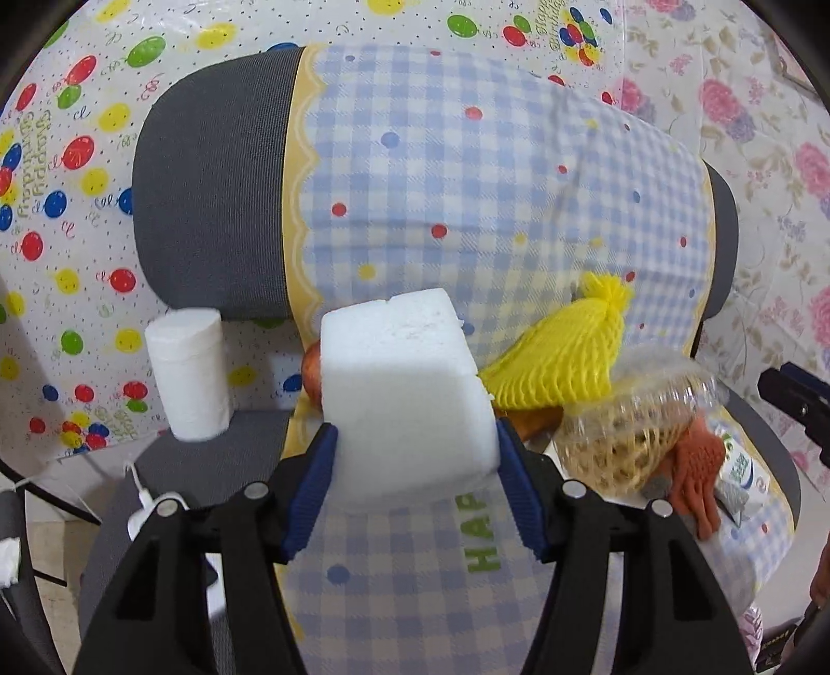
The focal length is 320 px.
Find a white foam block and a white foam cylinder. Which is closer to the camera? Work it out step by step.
White foam block: at (404, 397), depth ~ 12.5 cm
White foam cylinder: at (185, 345), depth ~ 20.4 cm
Comparison: 12.5 < 20.4
Answer: white foam block
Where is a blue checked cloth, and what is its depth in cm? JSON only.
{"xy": [465, 174], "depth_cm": 23.5}
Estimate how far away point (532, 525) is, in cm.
6.9
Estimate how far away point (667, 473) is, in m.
0.19
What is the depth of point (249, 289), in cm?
25.4
